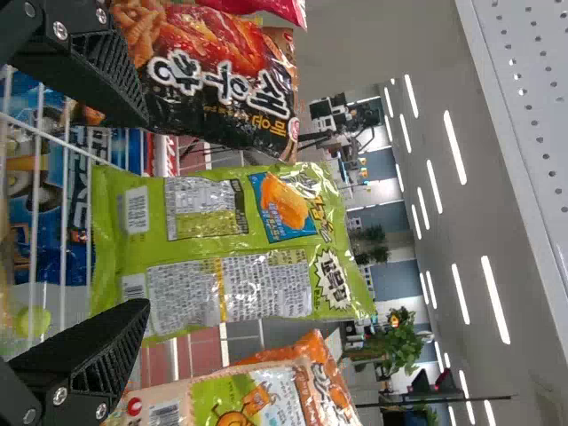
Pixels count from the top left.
For the point at (50, 201) and the point at (270, 283), how much farther from the camera is the first, in cm? Answer: About 5.8 centimetres
What depth does the camera see the point at (258, 89) at, in cm? Answer: About 33.5 centimetres
How far from the point at (260, 66) is the point at (258, 89), in cm? Answer: About 2.7 centimetres
70 centimetres — is the point at (260, 66) closer than that to the camera? (Y/N) Answer: Y
Give me the depth of the point at (321, 318). (Unit: cm) Answer: About 30.1 centimetres
